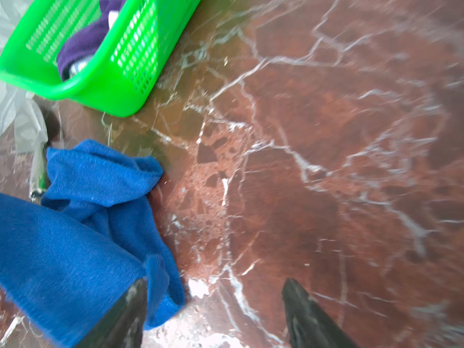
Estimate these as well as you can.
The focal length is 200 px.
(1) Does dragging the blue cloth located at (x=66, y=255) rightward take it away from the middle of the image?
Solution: no
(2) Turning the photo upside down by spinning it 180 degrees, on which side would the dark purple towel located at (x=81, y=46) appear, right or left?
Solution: right
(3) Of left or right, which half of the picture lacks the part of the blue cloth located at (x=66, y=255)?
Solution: right
